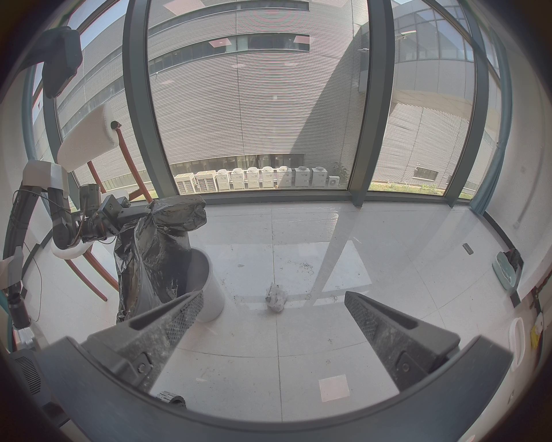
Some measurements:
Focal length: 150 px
<question>How far into the scene is the point at <179, 176>, counting from the camera?</question>
<answer>39.6 in</answer>
<question>How far into the scene is the point at <312, 218>, counting from the camera?</question>
<answer>37.2 in</answer>
<question>How far into the scene is the point at <381, 198>, counting from the camera?</question>
<answer>42.0 in</answer>
<question>How far into the scene is the point at <359, 280>, counting from the camera?</question>
<answer>23.9 in</answer>
